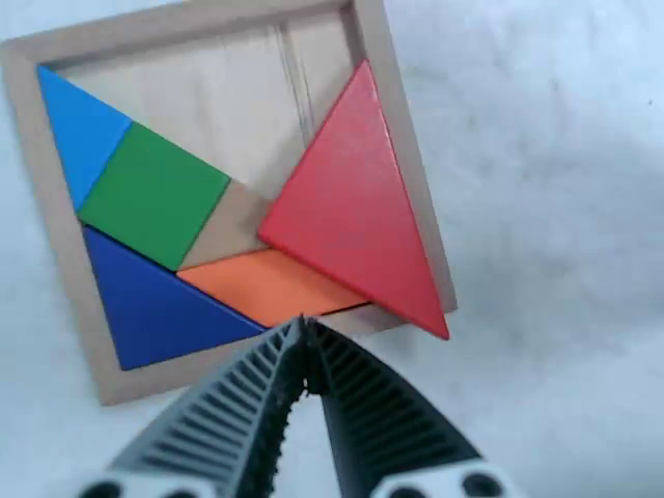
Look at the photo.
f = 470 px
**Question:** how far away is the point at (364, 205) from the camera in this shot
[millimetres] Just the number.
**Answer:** 153

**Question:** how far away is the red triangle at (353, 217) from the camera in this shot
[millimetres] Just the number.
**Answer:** 153

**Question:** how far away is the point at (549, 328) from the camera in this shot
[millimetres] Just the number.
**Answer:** 161

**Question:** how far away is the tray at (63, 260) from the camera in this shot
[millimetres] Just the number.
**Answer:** 152

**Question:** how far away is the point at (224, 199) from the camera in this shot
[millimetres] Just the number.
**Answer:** 153

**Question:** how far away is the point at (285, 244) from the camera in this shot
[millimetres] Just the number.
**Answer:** 151

